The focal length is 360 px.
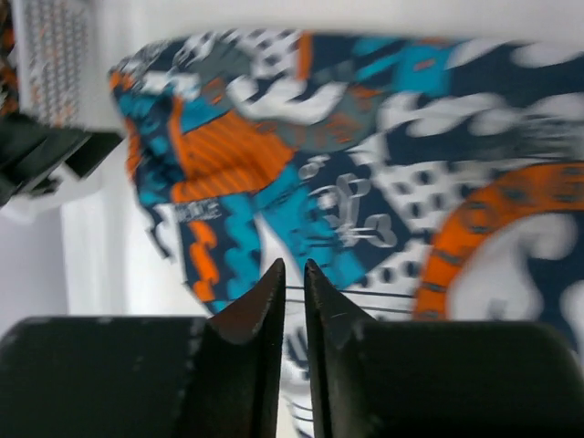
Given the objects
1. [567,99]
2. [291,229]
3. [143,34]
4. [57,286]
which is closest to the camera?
[567,99]

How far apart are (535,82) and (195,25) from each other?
32.7cm

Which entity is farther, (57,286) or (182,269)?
(57,286)

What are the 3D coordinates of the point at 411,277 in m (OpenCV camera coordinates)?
(0.080, 0.049, 0.262)

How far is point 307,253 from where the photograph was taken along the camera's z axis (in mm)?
309

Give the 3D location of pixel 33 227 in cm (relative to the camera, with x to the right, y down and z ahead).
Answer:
(-52.7, 3.7, 71.2)

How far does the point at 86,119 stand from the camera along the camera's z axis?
52.6 cm

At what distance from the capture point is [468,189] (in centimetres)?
23.2

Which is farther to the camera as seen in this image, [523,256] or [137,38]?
[137,38]

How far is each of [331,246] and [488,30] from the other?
0.588 feet

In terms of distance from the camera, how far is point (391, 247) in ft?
0.88

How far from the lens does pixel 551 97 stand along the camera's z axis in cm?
20.2

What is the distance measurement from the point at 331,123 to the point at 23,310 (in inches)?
30.57

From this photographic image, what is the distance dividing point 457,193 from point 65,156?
13.28 inches

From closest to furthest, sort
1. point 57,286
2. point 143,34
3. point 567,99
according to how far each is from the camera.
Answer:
point 567,99 < point 143,34 < point 57,286

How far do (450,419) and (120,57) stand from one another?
0.56 meters

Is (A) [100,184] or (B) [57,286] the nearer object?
(A) [100,184]

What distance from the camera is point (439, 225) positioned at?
24.6 cm

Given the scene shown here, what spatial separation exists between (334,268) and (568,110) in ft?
0.60

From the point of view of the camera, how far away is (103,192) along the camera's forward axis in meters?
0.55

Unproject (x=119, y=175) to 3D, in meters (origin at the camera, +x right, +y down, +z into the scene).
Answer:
(-0.254, -0.048, 0.512)

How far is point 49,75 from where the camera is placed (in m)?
0.48

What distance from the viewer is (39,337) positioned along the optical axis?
0.131 feet
